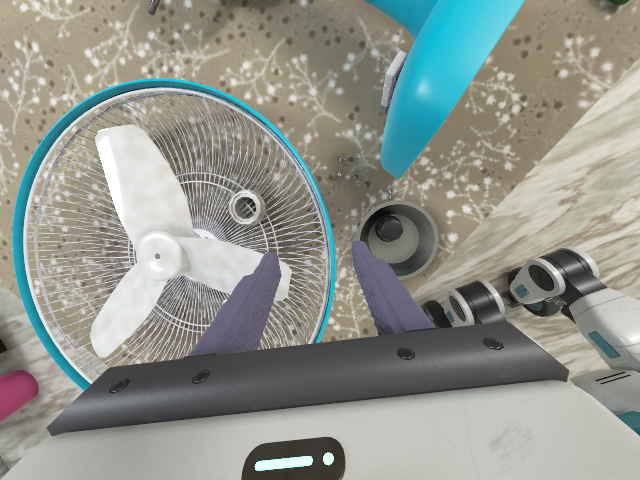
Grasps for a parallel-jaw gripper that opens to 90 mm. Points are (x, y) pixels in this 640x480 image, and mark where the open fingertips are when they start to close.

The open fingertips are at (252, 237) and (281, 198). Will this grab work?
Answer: No

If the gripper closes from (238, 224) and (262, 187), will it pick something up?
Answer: Yes

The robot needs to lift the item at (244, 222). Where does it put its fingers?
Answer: [[251, 184], [253, 232]]

